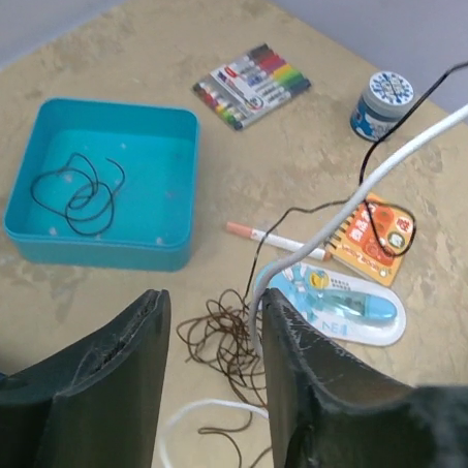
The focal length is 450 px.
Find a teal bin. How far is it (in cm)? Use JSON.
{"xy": [101, 196], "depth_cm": 51.7}
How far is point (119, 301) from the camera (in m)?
0.462
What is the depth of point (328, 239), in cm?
51.8
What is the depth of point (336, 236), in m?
0.515
